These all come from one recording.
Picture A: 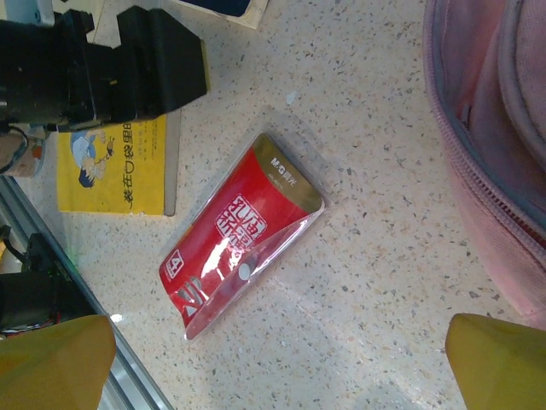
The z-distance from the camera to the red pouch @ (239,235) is 252 millimeters.
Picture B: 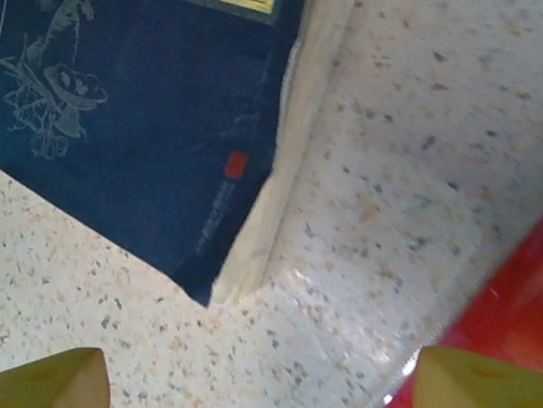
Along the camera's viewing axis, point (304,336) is 157 millimeters out.
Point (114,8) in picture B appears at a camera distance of 153 millimeters.
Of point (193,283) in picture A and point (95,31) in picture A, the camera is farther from point (95,31) in picture A.
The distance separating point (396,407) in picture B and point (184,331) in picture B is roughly 72 millimeters.
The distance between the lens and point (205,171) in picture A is 289 millimeters.
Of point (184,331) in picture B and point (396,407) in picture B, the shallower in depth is point (396,407) in picture B.
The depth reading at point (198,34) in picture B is 141 millimeters.
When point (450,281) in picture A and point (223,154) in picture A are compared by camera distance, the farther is point (223,154) in picture A.
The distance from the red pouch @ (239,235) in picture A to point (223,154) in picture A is 72 millimeters.
